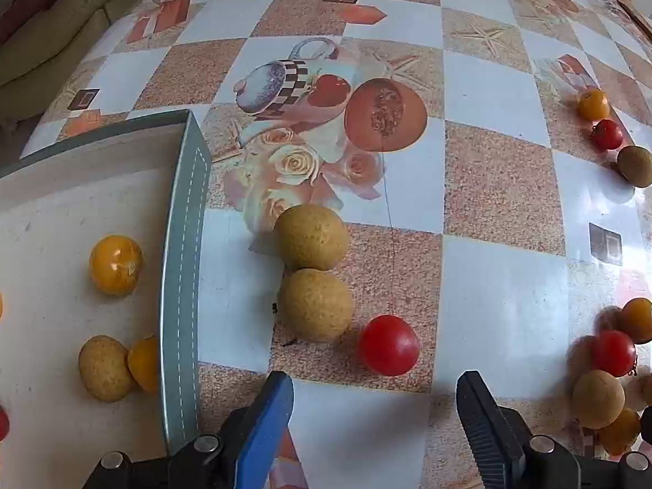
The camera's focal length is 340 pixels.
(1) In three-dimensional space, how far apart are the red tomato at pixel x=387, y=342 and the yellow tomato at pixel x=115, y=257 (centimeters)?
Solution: Just about 11.1 centimeters.
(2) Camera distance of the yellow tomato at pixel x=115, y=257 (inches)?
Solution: I'd estimate 4.1 inches.
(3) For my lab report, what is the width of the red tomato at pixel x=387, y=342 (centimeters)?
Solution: Somewhere near 2.1 centimeters.
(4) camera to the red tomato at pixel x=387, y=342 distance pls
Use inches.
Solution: Roughly 4.4 inches from the viewpoint.
